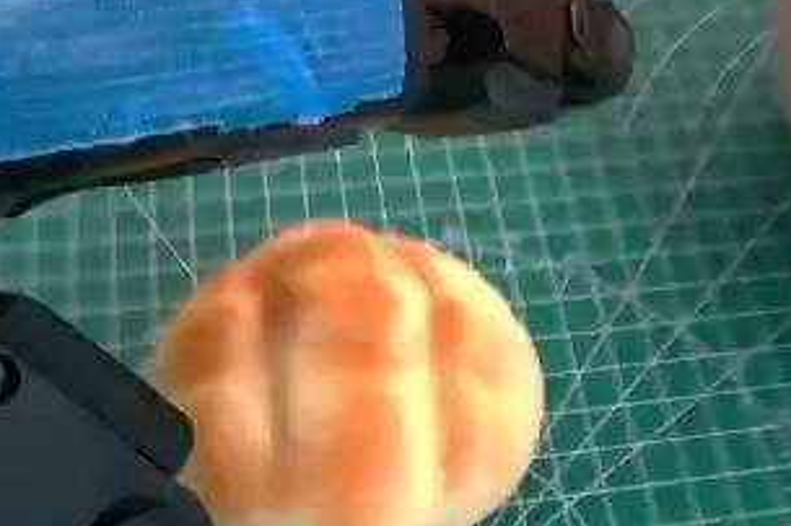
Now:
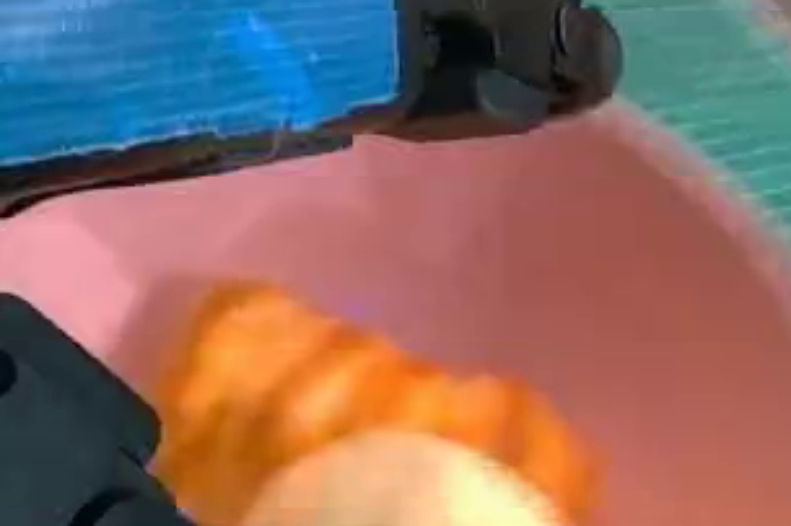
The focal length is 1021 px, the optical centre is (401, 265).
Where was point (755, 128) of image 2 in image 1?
out of view
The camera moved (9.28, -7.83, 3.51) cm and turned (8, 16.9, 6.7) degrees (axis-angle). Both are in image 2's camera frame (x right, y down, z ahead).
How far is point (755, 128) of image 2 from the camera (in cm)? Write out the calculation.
In image 1: out of view, so can't triangulate
Depth by eye: about 43.4 cm
